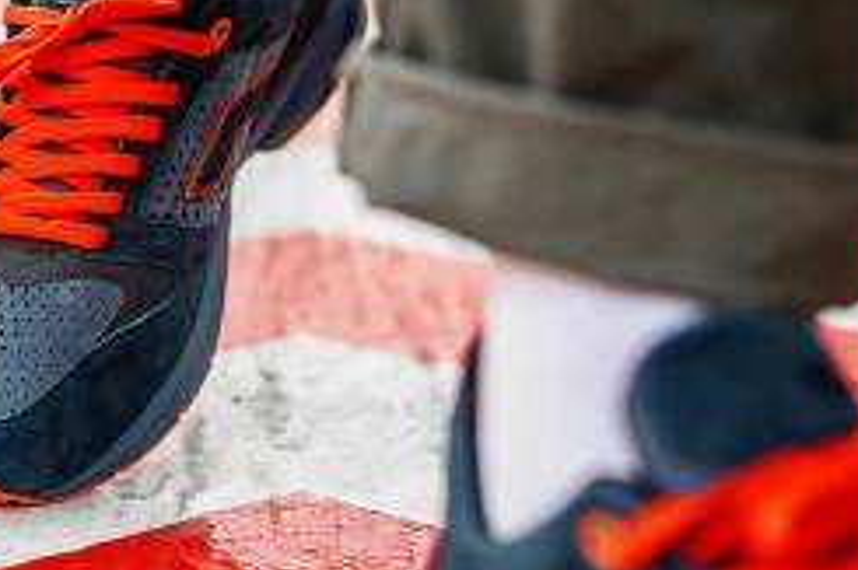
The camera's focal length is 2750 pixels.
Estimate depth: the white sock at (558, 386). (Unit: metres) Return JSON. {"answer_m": 0.720}
